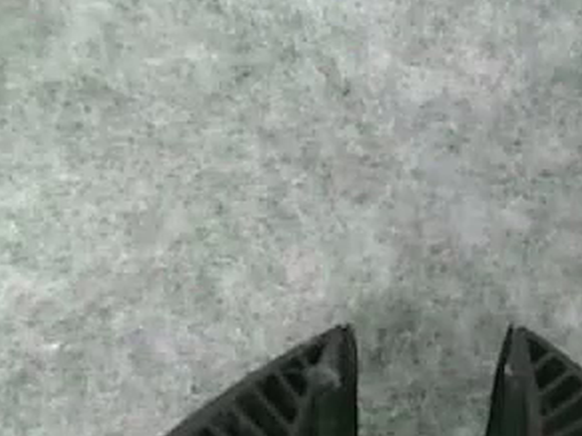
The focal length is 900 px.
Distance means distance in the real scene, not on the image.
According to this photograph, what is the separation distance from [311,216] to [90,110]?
3.6 cm

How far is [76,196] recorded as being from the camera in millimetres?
138

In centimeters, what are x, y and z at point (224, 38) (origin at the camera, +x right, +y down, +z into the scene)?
(-1.0, -2.7, 14.0)

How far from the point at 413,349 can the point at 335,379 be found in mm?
24

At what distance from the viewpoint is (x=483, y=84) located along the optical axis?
138 mm

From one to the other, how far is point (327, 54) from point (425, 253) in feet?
0.112

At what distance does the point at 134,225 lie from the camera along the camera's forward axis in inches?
5.39

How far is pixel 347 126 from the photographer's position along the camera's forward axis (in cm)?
13.8

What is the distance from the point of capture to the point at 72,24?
140mm

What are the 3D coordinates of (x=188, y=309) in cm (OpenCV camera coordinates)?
(-1.5, 1.3, 13.5)

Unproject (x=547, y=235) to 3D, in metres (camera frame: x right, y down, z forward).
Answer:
(0.039, 0.003, 0.135)

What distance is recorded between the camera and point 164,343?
0.135m

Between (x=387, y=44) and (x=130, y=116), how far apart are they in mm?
40

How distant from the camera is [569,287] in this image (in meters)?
0.134

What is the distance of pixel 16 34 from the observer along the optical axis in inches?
5.50

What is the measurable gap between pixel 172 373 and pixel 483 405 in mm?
46

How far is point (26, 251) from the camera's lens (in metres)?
0.137

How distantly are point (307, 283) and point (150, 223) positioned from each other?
2.5cm
